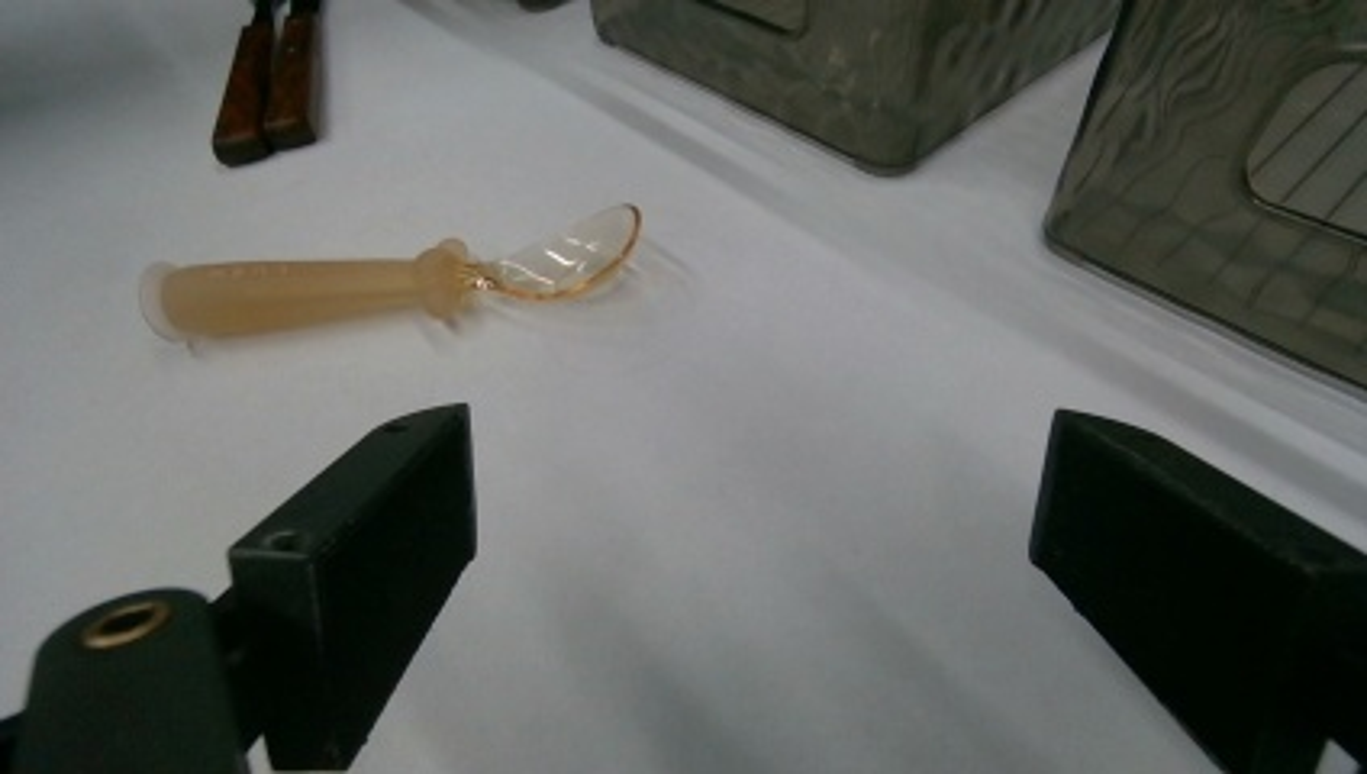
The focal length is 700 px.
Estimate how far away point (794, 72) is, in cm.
20.6
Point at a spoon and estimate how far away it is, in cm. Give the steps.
Position in the image: (249, 298)
Edge pixels: (143, 313), (629, 249)
Span in pixels = sqrt((629 - 143)^2 + (313 - 249)^2) = 490 px
Physical span ≈ 12.8 cm
Depth = focal length * physical span / span in pixels = 700 * 12.8 / 490 = 18.3 cm
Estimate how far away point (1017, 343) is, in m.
0.163
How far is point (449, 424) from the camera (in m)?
0.086
